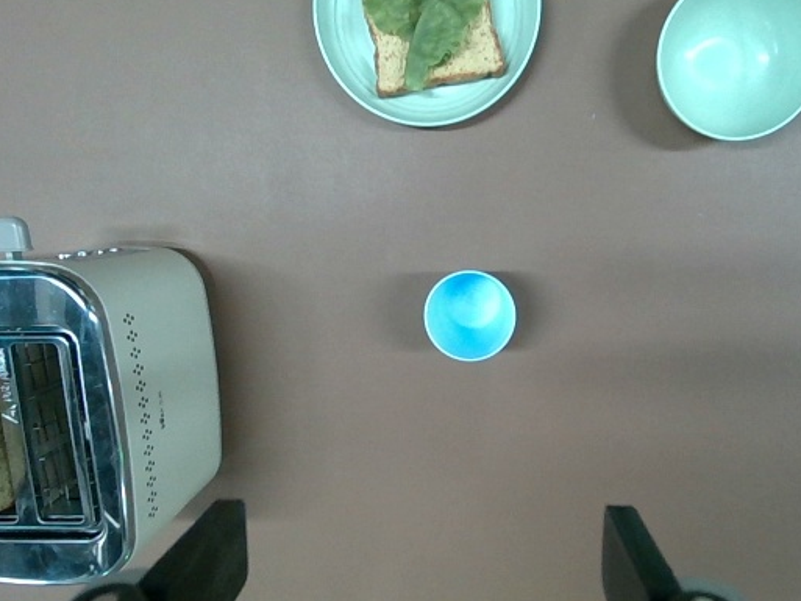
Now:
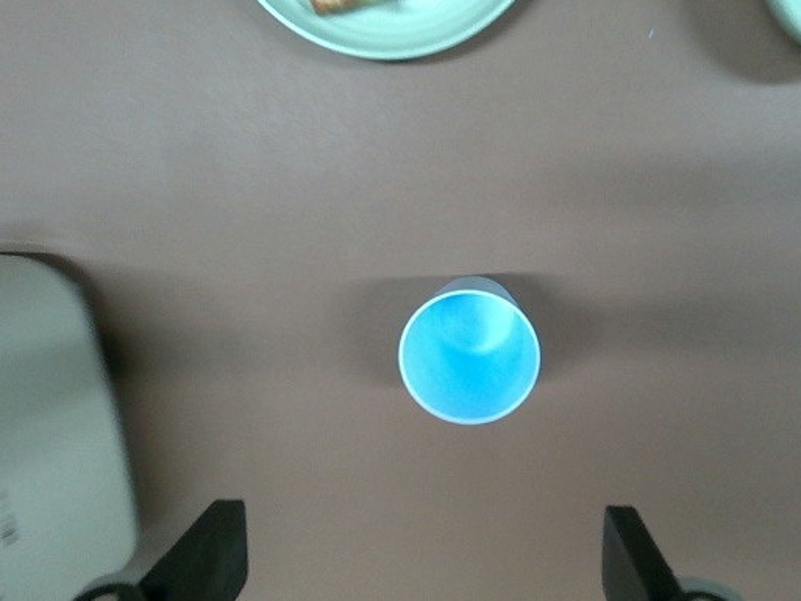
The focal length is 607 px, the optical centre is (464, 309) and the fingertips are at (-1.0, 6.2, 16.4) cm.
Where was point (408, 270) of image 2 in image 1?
[429, 268]
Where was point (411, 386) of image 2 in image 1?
[431, 330]
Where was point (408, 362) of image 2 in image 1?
[430, 318]
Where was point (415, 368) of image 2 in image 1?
[434, 322]
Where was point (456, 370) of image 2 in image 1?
[460, 325]
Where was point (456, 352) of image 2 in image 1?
[460, 320]
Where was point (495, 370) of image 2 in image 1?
[486, 330]
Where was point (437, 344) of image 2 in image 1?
[448, 314]
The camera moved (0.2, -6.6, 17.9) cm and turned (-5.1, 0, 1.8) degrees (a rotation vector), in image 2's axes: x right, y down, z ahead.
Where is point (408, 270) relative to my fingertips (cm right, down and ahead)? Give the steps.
Match in image 1: (429, 268)
Lens distortion: small
With the camera's turn undone = (429, 268) rotated by (5.1, 0, -1.8) degrees = (427, 214)
Parallax in y = 214 - 270 = -56 px
Pixels from centre = 214 - 309 = -95 px
Depth = (focal length * move down - pixels from centre * move ahead) / parallax = (607 * (-6.6) - (-95) * 17.9) / (-56) = (-4006.2 - (-1700.5)) / (-56) = -2305.7 / (-56) = 41.2 cm
Right of the camera = (x - centre x) * depth / focal length = (408 - 464) * 41.2 / 607 = -3.8 cm
Down from the camera = (y - centre y) * depth / focal length = (270 - 309) * 41.2 / 607 = -2.6 cm
From the fingertips = (right, down, depth) - fingertips = (-3.8, -2.6, 41.2) - (-1.0, 6.2, 16.4) = (-2.8, -8.8, 24.8) cm
Between the fingers? no
